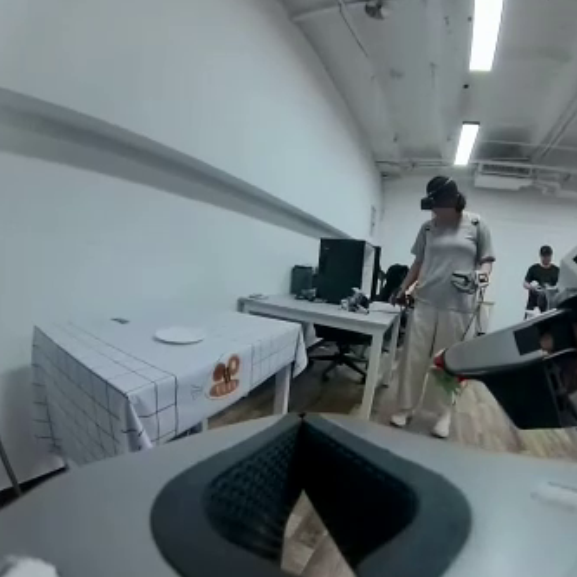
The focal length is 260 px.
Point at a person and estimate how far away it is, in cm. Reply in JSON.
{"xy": [447, 283], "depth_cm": 142.3}
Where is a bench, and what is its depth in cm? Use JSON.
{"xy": [129, 380], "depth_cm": 44.8}
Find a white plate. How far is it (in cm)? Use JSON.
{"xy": [177, 337], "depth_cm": 73.5}
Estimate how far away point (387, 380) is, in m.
2.258
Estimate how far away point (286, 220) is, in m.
2.126
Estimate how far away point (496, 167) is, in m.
3.785
